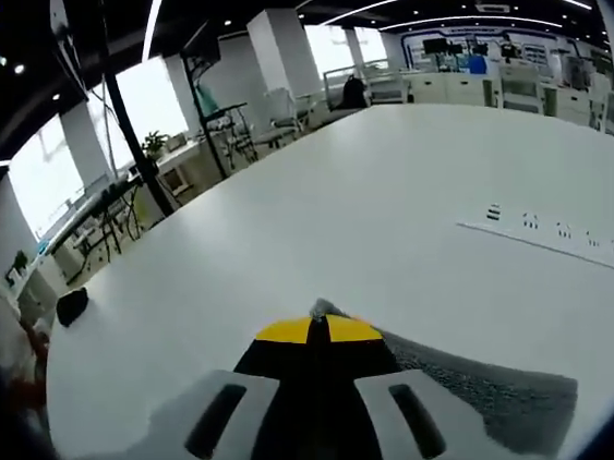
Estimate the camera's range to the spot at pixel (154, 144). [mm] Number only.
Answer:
2284
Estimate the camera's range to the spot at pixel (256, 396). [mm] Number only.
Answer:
52
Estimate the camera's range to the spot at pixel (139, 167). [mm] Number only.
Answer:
514
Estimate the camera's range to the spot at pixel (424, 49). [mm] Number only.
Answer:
3538
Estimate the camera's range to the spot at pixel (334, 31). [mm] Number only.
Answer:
4214
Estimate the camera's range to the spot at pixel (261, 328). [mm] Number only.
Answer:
160
